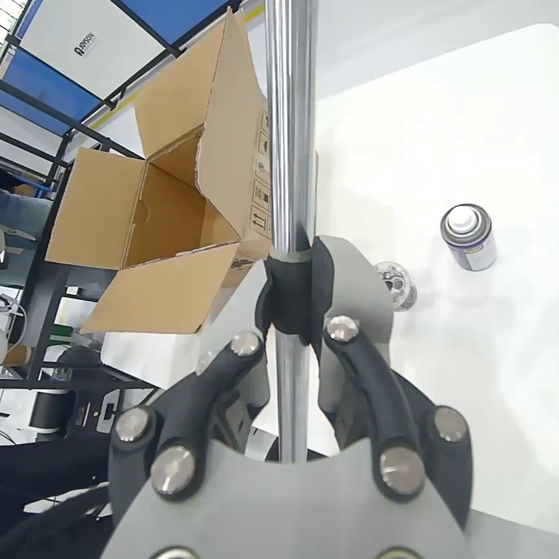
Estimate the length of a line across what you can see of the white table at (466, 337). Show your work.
Actual span ≈ 58.7 cm
Edge pixels: (434, 59), (487, 512)
Apparent span = √((487 − 434)² + (512 − 59)²) = 456 px
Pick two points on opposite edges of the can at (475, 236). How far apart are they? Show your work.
Actual span ≈ 4.3 cm
Edge pixels: (445, 242), (493, 233)
Apparent span = √((493 − 445)² + (242 − 233)²) = 49 px
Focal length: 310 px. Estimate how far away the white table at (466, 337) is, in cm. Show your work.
Depth = focal length × actual span / apparent span = 310 × 58.7 / 456 = 39.9 cm
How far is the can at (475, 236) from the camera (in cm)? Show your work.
Depth = focal length × actual span / apparent span = 310 × 4.3 / 49 = 27.2 cm
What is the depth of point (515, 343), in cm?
31.9
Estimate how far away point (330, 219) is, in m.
0.51
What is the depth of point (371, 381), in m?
0.07
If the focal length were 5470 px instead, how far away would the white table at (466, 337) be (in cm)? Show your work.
Depth = focal length × actual span / apparent span = 5470 × 58.7 / 456 = 704.1 cm
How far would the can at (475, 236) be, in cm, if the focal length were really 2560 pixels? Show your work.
Depth = focal length × actual span / apparent span = 2560 × 4.3 / 49 = 224.7 cm
